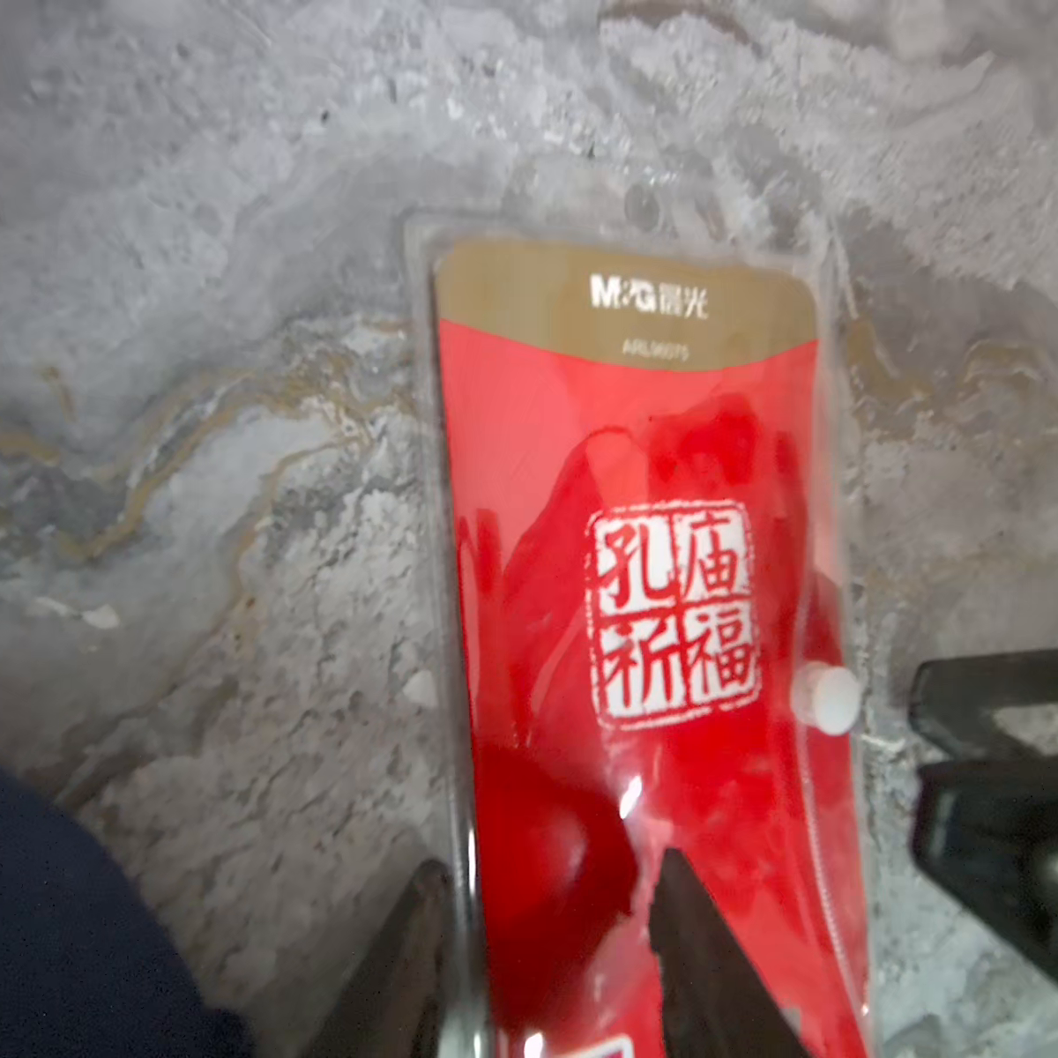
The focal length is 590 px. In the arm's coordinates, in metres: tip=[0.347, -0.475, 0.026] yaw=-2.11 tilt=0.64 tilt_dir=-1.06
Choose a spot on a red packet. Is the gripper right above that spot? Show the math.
Red packet: at (664, 699)
Going straight down, the gripper lands at: (539, 877)
Offset right in the image ~ 0.022 m
Offset up in the image ~ 0.026 m
Image right, in the arm's axes = (cos(yaw), sin(yaw)) = (cos(-2.11), sin(-2.11)) = (-0.513, -0.858)
Image up, in the arm's axes = (-sin(yaw), cos(yaw)) = (0.858, -0.513)
Move = offset right * image right + offset up * image up = 0.022 * (-0.513, -0.858) + 0.026 * (0.858, -0.513) = (0.011, -0.032) m
Target = tip + move = (0.347, -0.475) + (0.011, -0.032) = (0.358, -0.507) m
Length of the move = sqrt(0.011**2 + (-0.032)**2) = 0.034 m
Lined up (within 0.02 m)? 0.034 >= 0.02, so no
